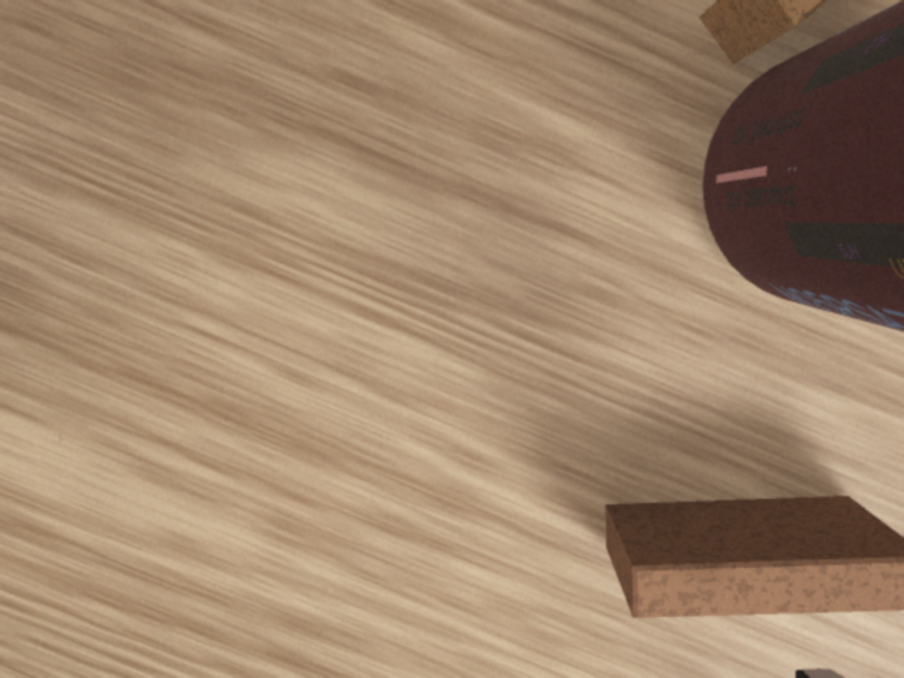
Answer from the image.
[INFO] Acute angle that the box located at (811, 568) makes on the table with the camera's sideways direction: 3°
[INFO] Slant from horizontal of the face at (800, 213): 90°
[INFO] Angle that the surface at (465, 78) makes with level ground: 0°
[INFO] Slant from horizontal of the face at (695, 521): 90°
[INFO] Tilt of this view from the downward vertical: 10°
